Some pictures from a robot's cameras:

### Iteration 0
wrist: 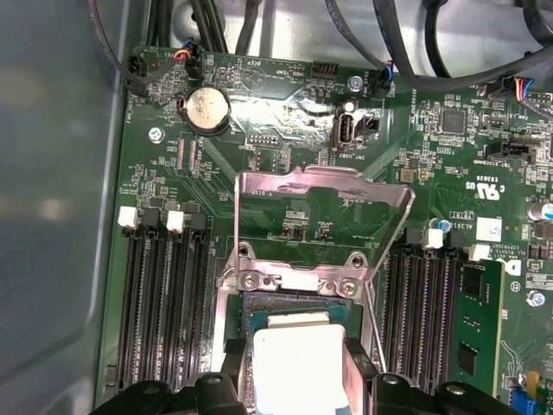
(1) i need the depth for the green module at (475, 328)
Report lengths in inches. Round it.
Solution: Around 6 inches.
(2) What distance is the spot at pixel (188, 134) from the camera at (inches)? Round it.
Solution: Somewhere near 7 inches.
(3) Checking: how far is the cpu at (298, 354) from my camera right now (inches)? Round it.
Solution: About 6 inches.

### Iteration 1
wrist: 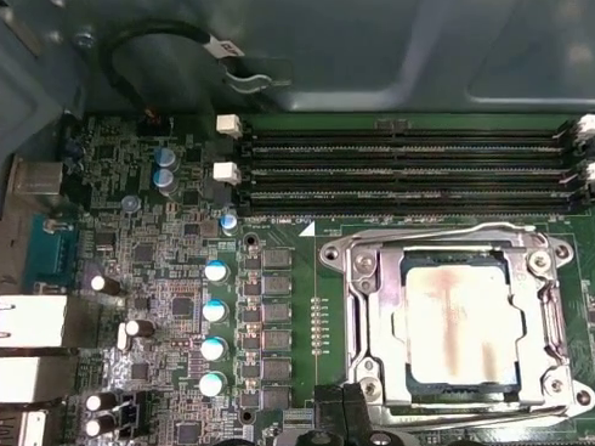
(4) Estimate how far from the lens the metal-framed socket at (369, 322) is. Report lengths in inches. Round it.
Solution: I'd estimate 7 inches.
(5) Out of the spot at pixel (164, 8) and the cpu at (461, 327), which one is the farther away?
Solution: Farther: the cpu at (461, 327)
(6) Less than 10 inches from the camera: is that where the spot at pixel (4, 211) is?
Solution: yep
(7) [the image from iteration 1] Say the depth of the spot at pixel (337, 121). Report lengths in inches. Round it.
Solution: It's about 8 inches away.
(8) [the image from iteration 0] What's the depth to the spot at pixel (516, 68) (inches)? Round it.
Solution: It's 6 inches away.
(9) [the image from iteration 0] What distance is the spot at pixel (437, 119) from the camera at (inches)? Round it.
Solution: That's 7 inches.
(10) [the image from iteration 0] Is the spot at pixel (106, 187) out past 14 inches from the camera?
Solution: nope
